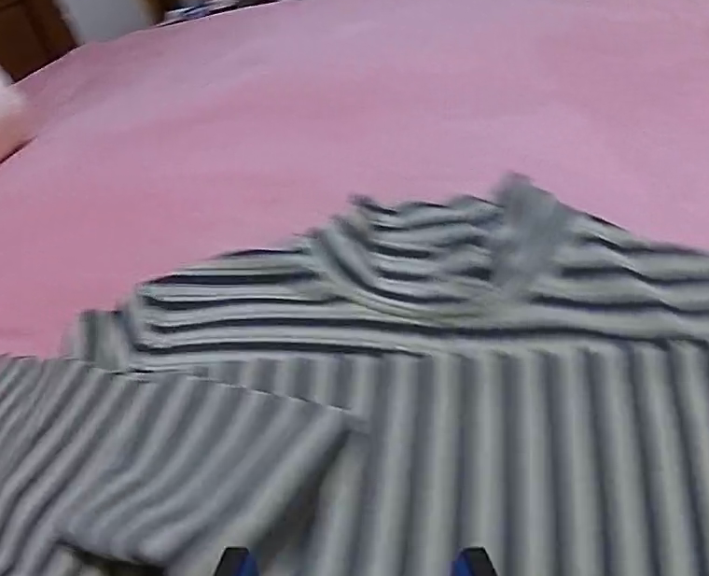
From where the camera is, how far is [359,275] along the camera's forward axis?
1.047 feet

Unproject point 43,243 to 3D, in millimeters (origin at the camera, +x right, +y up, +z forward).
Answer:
(-311, 59, 518)

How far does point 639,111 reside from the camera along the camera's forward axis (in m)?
0.45

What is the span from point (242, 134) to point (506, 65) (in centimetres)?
29.6

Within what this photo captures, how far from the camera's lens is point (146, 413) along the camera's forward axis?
270mm

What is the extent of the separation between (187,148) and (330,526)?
0.49 meters

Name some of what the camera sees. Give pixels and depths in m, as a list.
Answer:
- bed [444, 77]: 0.593 m

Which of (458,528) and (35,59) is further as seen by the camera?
(35,59)

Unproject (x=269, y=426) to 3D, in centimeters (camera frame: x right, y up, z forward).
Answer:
(-3.8, -6.1, 24.6)

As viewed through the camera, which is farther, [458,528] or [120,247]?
[120,247]

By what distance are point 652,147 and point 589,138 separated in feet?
0.17

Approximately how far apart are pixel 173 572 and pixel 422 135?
38.9 centimetres

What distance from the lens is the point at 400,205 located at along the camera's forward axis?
374mm

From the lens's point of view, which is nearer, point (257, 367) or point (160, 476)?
point (160, 476)

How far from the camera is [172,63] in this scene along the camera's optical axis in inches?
42.10

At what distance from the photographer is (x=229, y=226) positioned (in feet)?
1.39

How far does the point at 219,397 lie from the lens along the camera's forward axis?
0.875ft

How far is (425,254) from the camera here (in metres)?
0.32
